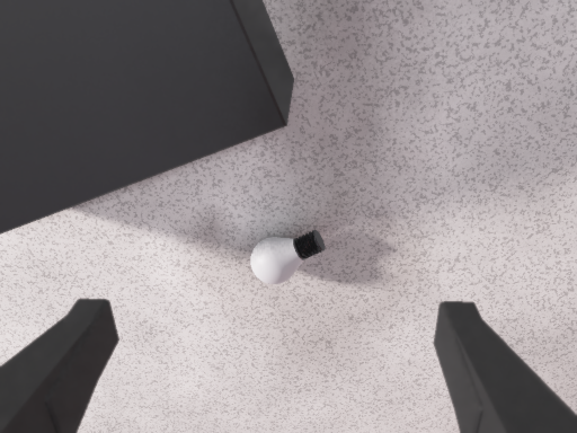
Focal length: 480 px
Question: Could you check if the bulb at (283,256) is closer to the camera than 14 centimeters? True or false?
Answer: false

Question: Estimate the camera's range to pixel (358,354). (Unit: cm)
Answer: 29 centimeters

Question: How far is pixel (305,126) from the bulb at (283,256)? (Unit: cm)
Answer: 6 centimeters

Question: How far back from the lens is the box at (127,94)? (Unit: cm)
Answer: 16 centimeters

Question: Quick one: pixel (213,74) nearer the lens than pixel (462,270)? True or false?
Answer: true

